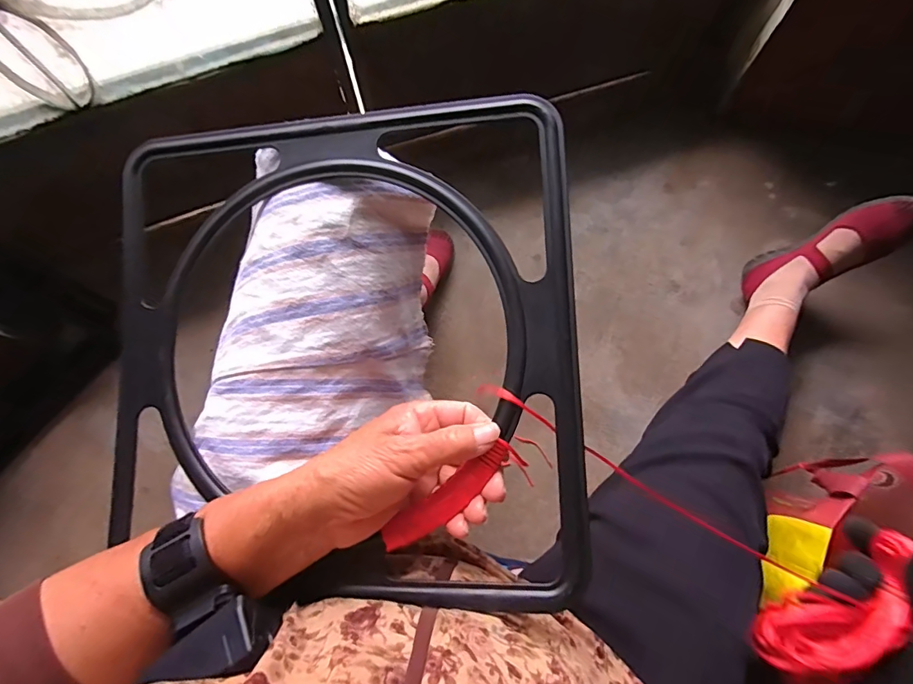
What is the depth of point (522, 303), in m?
0.307
